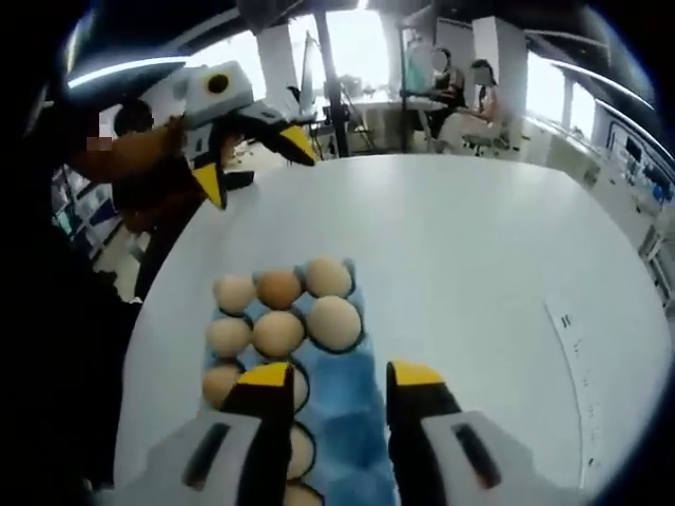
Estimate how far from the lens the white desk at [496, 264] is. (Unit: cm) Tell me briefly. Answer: Roughly 22.9 cm.
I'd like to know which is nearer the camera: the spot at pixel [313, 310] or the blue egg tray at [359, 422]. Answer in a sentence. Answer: That's the blue egg tray at [359, 422].
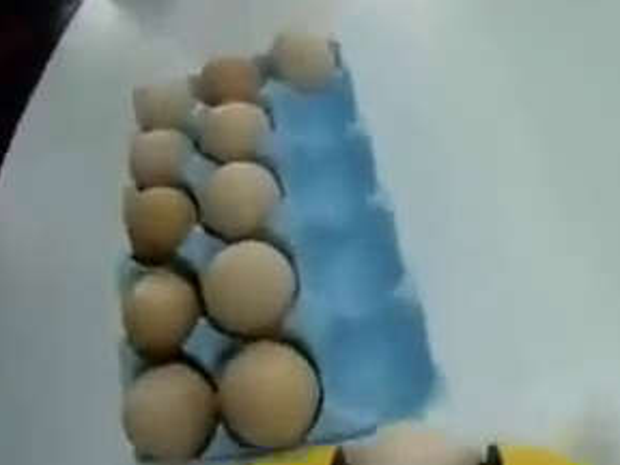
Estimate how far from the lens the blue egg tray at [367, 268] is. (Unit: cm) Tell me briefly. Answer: Roughly 20.3 cm.
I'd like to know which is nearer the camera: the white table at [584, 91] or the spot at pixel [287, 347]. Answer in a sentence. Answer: That's the spot at pixel [287, 347].
